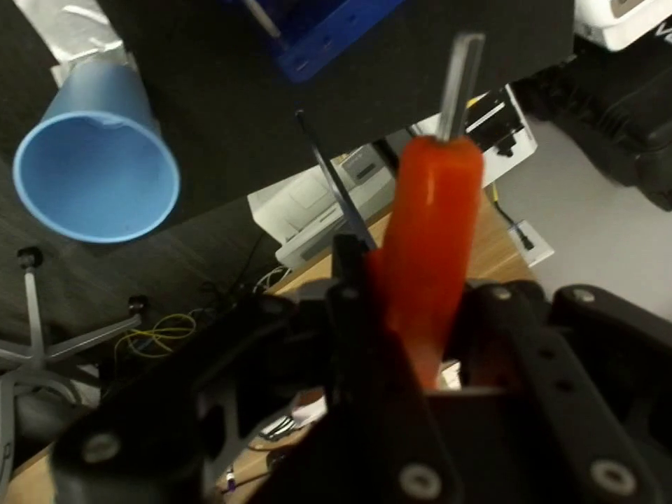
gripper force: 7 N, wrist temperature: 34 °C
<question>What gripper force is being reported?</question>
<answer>7 N</answer>
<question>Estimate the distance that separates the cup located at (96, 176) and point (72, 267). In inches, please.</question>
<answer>46.0</answer>
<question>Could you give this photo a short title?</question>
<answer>Gripper at Work in a Cluttered Lab</answer>
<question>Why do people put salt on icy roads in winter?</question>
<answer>Salt lowers the freezing point of water, which helps the ice melt.</answer>
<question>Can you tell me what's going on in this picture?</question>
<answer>A black gripper holds an orange-handled tool with a metal shaft over a dark surface, with a blue cup, a blue object, cables and a wheeled chair base also in view.</answer>
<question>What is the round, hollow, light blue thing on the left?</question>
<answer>It looks like a light blue plastic cup, seen from its open end.</answer>
